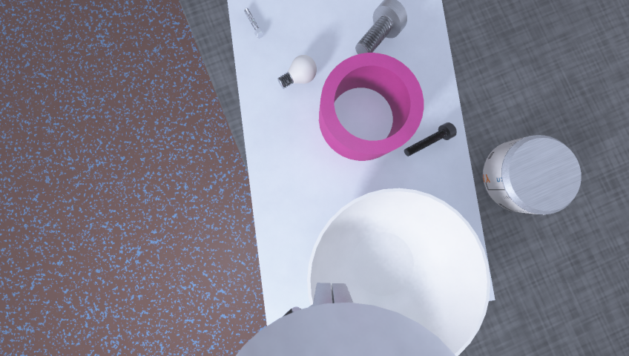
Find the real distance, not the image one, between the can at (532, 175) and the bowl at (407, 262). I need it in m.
Roughly 0.16m.
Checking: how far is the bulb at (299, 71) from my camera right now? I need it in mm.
245mm or so.
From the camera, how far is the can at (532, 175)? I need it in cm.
Depth: 23cm.
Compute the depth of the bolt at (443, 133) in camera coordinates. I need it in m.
That's 0.26m.
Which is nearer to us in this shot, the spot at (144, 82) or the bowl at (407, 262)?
The bowl at (407, 262) is in front.
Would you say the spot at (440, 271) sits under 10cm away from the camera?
No.
